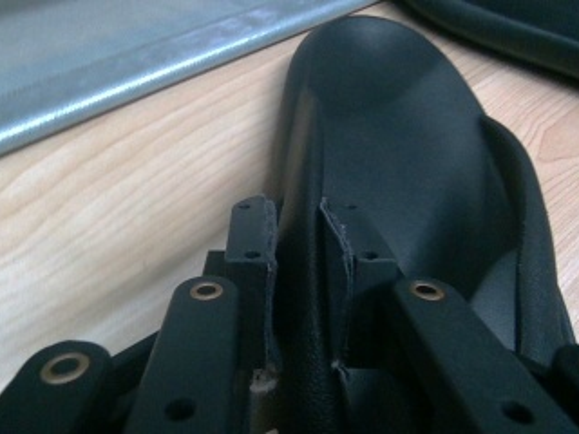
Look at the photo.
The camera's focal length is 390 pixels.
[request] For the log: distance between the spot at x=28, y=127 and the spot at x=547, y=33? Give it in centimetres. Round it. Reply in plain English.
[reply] Between the spot at x=28, y=127 and the spot at x=547, y=33, the distance is 27 cm.
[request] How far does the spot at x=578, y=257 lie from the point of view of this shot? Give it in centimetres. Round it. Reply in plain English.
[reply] The spot at x=578, y=257 is at a depth of 19 cm.
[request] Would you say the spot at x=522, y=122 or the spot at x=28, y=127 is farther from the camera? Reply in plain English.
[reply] Given the spot at x=522, y=122 and the spot at x=28, y=127, the farther one from the lens is the spot at x=522, y=122.
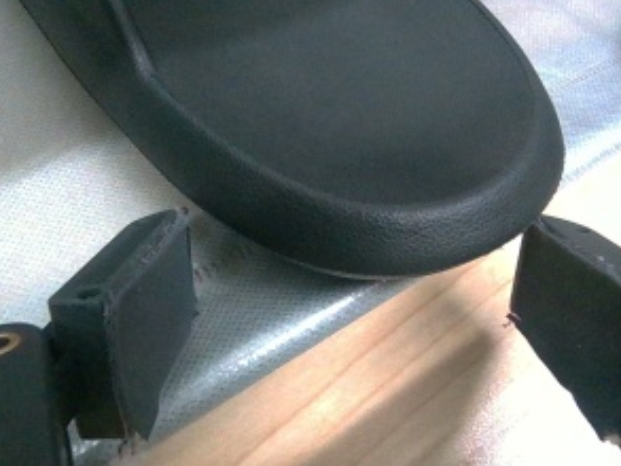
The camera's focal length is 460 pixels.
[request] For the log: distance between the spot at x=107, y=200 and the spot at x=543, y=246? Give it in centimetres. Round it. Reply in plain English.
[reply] Between the spot at x=107, y=200 and the spot at x=543, y=246, the distance is 10 cm.
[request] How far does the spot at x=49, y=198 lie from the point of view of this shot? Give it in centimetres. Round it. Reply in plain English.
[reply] The spot at x=49, y=198 is at a depth of 12 cm.
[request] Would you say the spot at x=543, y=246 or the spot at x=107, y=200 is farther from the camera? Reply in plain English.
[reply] Given the spot at x=543, y=246 and the spot at x=107, y=200, the farther one from the lens is the spot at x=107, y=200.
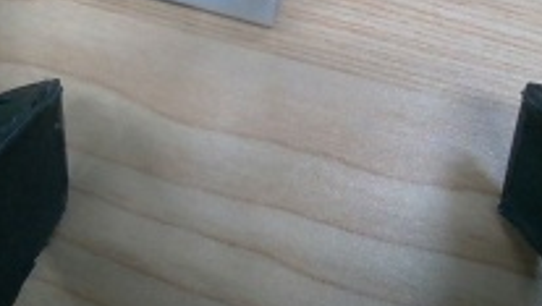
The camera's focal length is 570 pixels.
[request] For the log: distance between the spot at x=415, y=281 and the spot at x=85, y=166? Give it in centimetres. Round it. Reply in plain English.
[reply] Between the spot at x=415, y=281 and the spot at x=85, y=166, the distance is 6 cm.
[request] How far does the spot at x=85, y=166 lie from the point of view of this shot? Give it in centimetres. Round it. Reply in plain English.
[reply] The spot at x=85, y=166 is at a depth of 11 cm.
